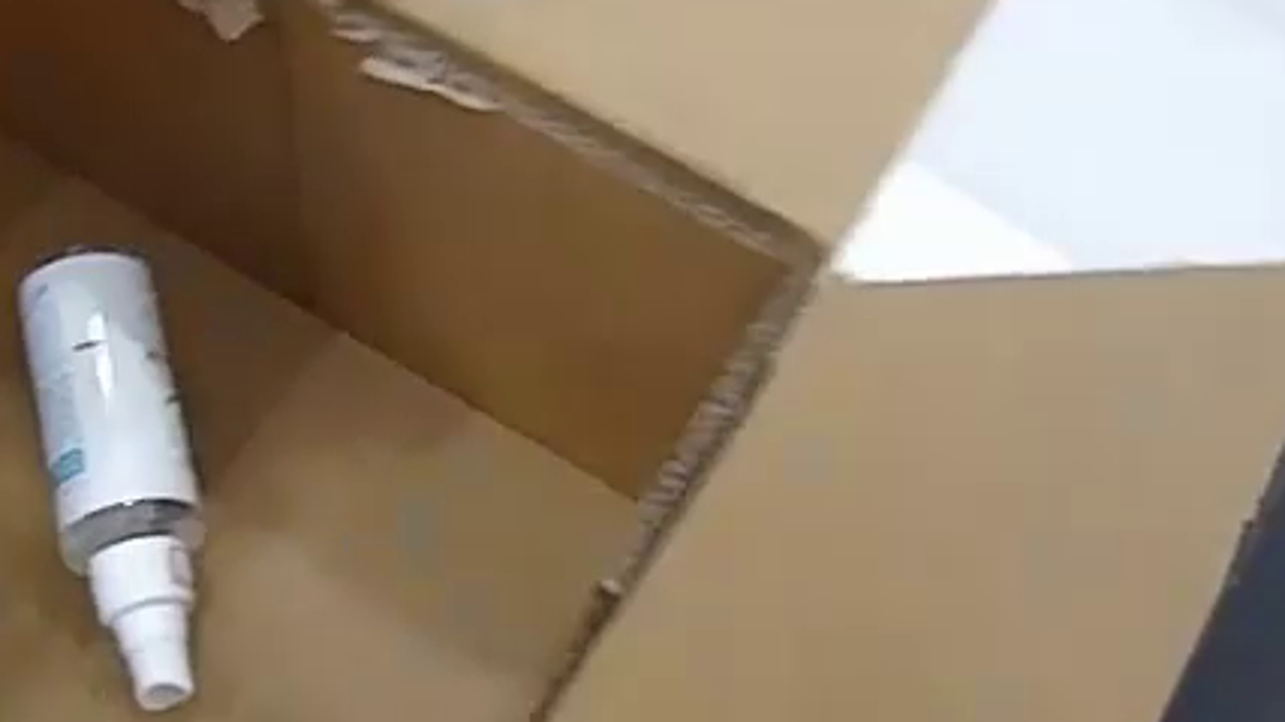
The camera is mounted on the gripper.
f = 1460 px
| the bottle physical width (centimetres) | 3.9 |
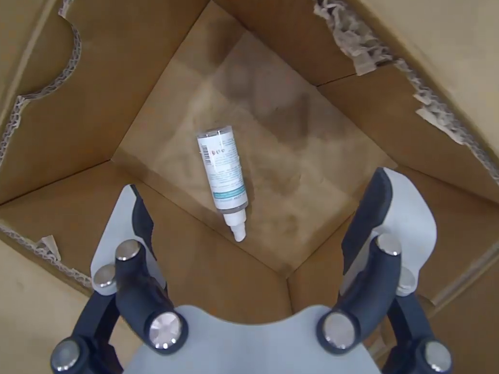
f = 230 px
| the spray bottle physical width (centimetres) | 3.9 |
